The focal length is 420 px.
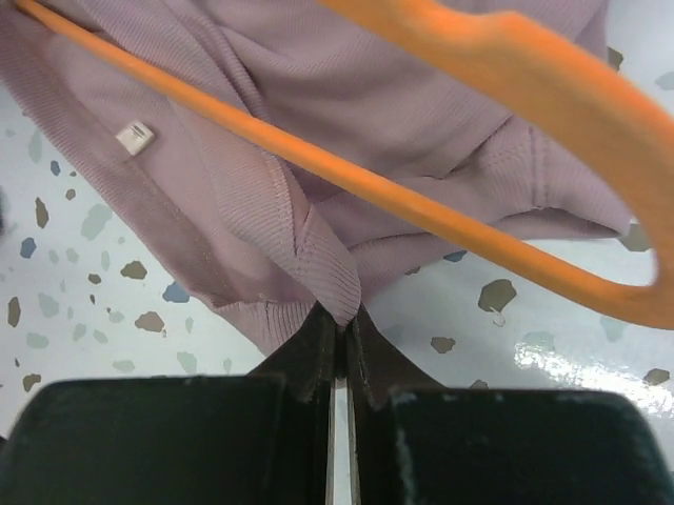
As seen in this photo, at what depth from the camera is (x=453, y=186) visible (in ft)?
0.572

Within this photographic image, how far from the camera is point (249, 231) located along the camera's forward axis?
145 mm

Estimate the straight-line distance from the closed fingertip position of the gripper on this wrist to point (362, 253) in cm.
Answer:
3.9

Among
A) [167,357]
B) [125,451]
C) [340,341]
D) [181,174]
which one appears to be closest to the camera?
[125,451]

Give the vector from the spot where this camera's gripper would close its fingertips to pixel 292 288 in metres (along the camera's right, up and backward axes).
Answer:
(-0.020, 0.006, -0.021)

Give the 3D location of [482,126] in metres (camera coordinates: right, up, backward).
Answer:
(0.052, 0.050, -0.157)

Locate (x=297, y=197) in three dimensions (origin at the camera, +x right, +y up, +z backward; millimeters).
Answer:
(-16, 21, -140)

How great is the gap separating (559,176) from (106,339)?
9.93 inches

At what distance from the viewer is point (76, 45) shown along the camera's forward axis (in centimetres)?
17.9

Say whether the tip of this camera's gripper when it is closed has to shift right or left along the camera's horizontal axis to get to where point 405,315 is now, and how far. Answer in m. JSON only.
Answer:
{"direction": "right", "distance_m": 0.028}

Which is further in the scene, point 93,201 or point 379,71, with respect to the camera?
point 93,201

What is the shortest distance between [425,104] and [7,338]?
0.996 feet

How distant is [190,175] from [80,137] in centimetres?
5.6

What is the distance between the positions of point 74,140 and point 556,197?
208 mm

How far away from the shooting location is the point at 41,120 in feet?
0.605

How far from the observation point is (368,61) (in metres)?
0.163

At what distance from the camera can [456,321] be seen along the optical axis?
0.177 metres

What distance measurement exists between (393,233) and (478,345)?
6.0cm

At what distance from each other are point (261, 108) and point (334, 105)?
0.102 feet

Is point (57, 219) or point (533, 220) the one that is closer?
point (533, 220)

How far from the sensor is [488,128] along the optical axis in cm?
15.7

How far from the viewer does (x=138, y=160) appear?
0.636ft

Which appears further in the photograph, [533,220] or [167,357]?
[167,357]

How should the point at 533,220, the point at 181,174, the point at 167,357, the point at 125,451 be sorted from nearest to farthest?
1. the point at 125,451
2. the point at 533,220
3. the point at 181,174
4. the point at 167,357

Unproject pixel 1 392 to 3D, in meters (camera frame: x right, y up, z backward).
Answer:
(-0.235, -0.092, -0.279)

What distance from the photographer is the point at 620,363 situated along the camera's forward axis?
0.158 m

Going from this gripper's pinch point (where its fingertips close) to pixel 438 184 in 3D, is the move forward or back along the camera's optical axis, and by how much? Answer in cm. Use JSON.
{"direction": "forward", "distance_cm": 2.8}
